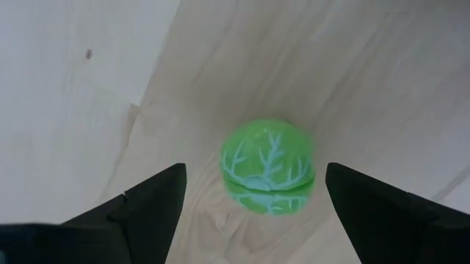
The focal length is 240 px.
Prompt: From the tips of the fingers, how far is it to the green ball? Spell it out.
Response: Seven millimetres

